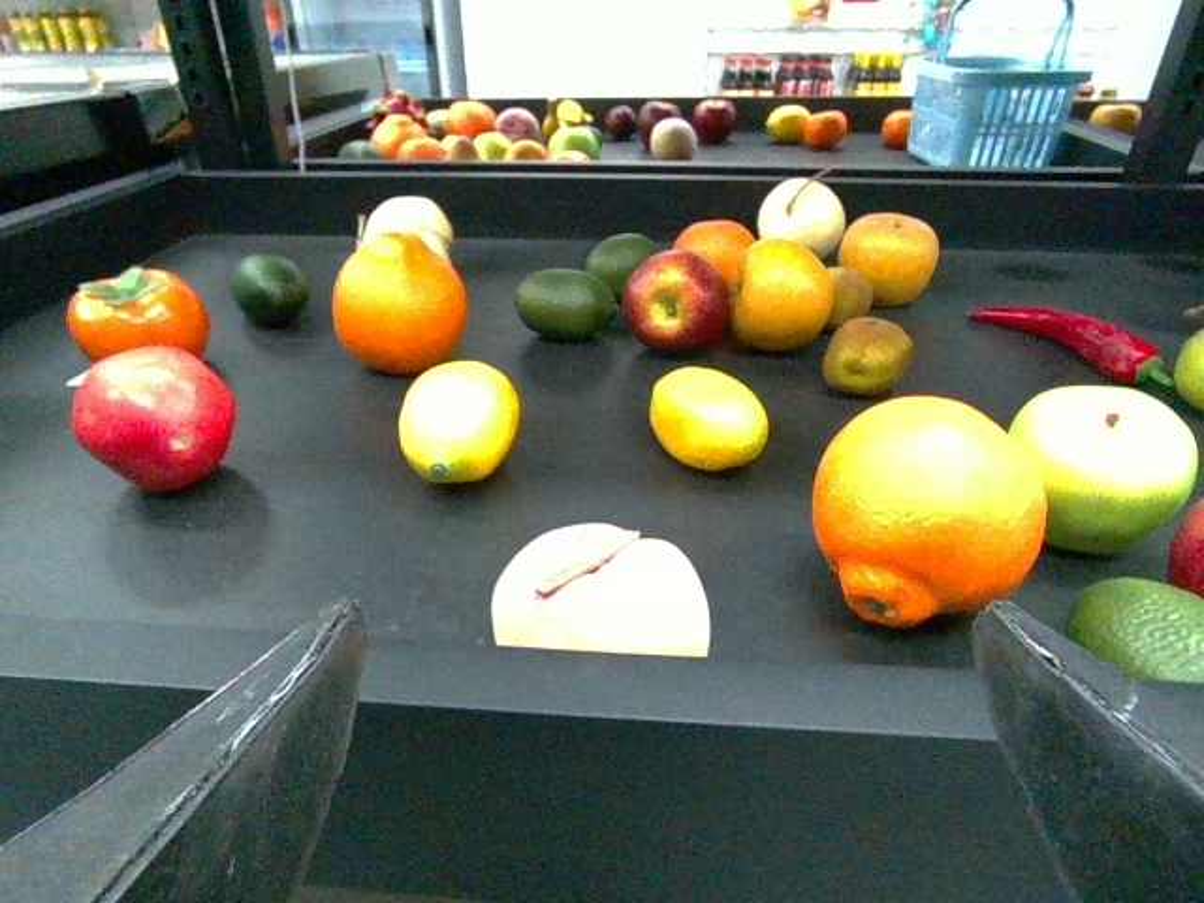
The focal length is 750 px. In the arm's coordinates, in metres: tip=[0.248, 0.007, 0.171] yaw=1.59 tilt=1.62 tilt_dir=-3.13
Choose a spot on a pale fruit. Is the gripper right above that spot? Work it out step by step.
Pale fruit: at (602, 589)
Spot straight below the gripper: below the picture
Error right in the picture ≈ -0.011 m
Error up in the picture ≈ 0.161 m
Picture right, in the arm's axes = (cos(yaw), sin(yaw)) = (cos(1.59), sin(1.59)) = (-0.019, 1.000)
Picture up, in the arm's axes = (-sin(yaw), cos(yaw)) = (-1.000, -0.019)
Move = error right × picture right + error up × picture up = -0.011 × (-0.019, 1.000) + 0.161 × (-1.000, -0.019) = (-0.161, -0.014) m
Target = tip + move = (0.248, 0.007) + (-0.161, -0.014) = (0.087, -0.007) m
Length of the move = √((-0.161)² + (-0.014)²) = 0.162 m
Lined up (within 0.02 m)? 0.162 ≥ 0.02, so no
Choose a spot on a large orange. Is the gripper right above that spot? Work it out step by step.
Large orange: at (928, 505)
Spot straight below the gripper: below the picture
Error right in the picture ≈ 0.113 m
Error up in the picture ≈ 0.166 m
Picture right, in the arm's axes = (cos(yaw), sin(yaw)) = (cos(1.59), sin(1.59)) = (-0.019, 1.000)
Picture up, in the arm's axes = (-sin(yaw), cos(yaw)) = (-1.000, -0.019)
Move = error right × picture right + error up × picture up = 0.113 × (-0.019, 1.000) + 0.166 × (-1.000, -0.019) = (-0.168, 0.110) m
Target = tip + move = (0.248, 0.007) + (-0.168, 0.110) = (0.080, 0.117) m
Length of the move = √((-0.168)² + 0.110²) = 0.201 m
Lined up (within 0.02 m)? 0.201 ≥ 0.02, so no
